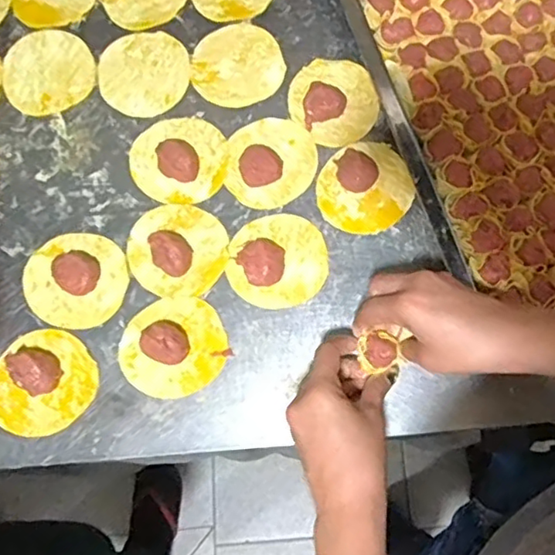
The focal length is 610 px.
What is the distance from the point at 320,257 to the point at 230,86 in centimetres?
18.4

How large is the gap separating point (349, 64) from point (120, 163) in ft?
0.738

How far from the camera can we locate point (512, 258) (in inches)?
18.44

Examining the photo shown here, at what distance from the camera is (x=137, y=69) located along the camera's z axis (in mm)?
589

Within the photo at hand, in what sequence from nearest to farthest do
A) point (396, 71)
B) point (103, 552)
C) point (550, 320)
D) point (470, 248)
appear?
point (550, 320) < point (470, 248) < point (396, 71) < point (103, 552)

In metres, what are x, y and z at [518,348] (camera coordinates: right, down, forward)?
(0.158, 0.046, 0.380)

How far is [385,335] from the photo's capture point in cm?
46.7

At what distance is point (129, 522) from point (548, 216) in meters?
1.056

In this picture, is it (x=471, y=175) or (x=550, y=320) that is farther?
(x=471, y=175)

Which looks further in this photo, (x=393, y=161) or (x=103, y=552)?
(x=103, y=552)

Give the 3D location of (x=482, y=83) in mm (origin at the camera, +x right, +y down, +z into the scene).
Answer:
(179, -167, 513)

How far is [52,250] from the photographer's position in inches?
21.59

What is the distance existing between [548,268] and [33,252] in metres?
0.428

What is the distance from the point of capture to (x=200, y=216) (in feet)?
1.787

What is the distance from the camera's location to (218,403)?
500 mm

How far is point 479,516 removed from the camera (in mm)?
378

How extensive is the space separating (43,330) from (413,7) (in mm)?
421

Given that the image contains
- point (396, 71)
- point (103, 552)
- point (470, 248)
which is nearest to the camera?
point (470, 248)

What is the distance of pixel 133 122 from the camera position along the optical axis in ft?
1.889

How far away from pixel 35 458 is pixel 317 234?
11.20 inches

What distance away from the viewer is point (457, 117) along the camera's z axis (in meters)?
0.507

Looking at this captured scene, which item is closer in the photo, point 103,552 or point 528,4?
point 528,4

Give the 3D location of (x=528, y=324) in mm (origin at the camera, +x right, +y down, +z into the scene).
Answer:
(167, 31, 385)
